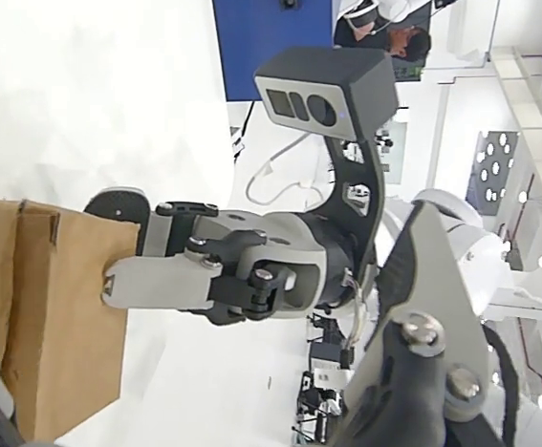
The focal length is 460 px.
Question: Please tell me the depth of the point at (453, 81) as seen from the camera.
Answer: 697.1 centimeters

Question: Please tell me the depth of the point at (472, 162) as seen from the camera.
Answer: 713.4 centimeters

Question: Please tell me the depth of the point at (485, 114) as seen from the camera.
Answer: 701.1 centimeters

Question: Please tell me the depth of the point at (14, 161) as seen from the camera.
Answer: 22.4 centimeters

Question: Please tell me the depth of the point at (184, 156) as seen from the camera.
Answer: 46.9 centimeters

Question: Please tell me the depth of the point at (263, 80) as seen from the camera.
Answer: 23.8 centimeters

